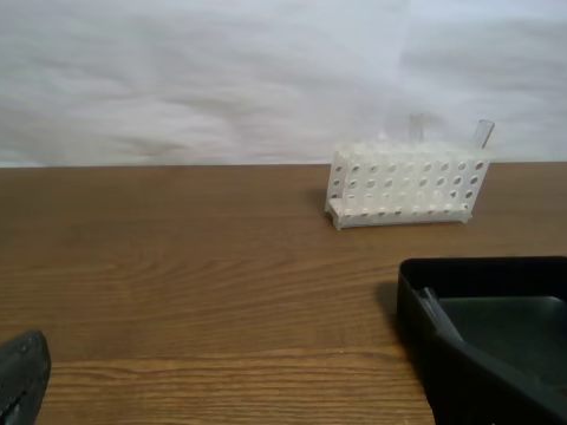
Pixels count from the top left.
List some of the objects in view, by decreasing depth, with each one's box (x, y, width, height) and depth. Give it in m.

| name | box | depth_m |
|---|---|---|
| clear test tube | [472, 119, 23, 30] | 0.632 |
| clear test tube | [409, 113, 15, 30] | 0.620 |
| white test tube rack | [326, 118, 168, 111] | 0.449 |

